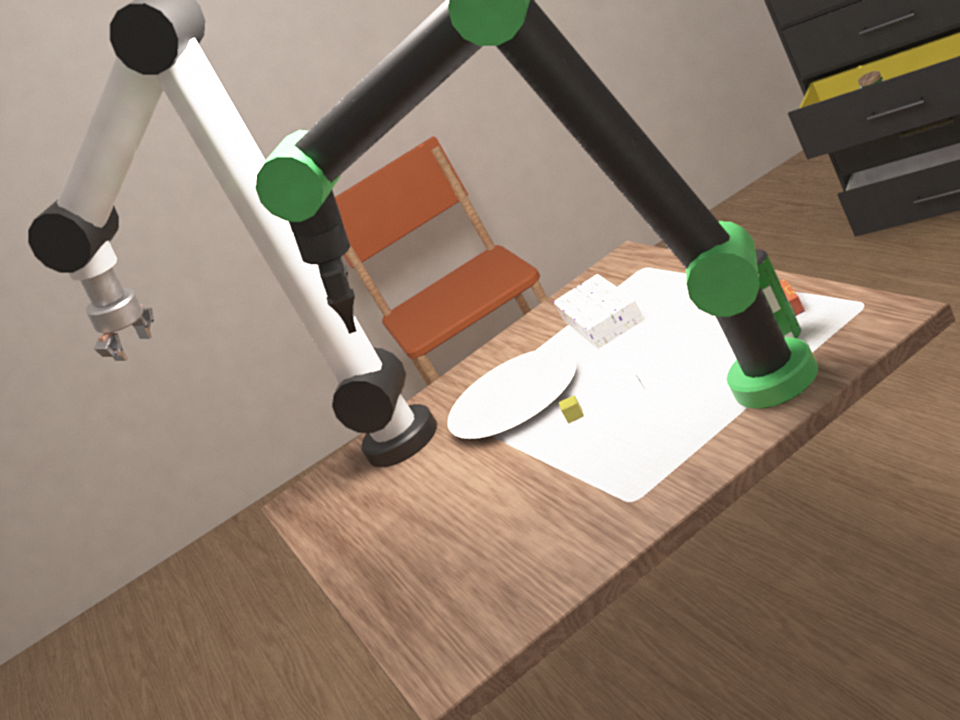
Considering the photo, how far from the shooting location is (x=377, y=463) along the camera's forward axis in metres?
1.927

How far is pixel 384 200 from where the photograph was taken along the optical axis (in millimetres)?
3501

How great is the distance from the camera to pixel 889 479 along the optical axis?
252.8 centimetres

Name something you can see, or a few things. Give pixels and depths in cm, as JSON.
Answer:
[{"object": "block", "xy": [571, 409], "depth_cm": 173.0}]

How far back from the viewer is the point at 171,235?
377.3 cm

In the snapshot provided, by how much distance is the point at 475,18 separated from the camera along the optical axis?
1324mm

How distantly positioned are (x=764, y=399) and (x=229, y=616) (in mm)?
2389

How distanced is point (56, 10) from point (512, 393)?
91.92 inches

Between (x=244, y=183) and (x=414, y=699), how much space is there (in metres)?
0.800

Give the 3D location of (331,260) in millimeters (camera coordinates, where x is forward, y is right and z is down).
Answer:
(1531, -194, -130)

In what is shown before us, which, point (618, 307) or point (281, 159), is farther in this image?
point (618, 307)

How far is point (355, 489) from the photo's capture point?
191.6 cm

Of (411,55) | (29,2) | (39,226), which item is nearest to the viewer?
(411,55)

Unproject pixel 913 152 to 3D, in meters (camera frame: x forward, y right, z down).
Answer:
(3.385, 1.253, -0.600)

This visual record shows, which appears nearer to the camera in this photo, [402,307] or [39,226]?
[39,226]

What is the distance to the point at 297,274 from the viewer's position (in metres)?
1.797

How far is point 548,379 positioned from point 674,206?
0.536 m

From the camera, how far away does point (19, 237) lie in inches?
143.64
